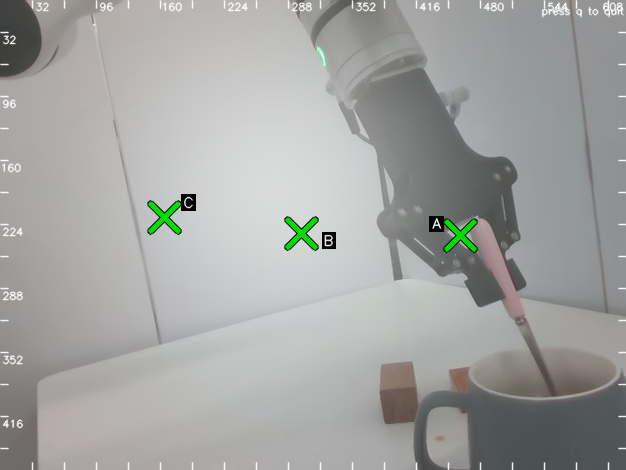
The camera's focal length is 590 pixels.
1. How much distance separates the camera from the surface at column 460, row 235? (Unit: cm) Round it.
Approximately 85 centimetres
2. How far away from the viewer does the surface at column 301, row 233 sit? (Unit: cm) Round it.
Approximately 94 centimetres
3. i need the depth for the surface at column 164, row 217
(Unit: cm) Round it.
Approximately 86 centimetres
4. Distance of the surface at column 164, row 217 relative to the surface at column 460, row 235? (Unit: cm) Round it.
Approximately 43 centimetres
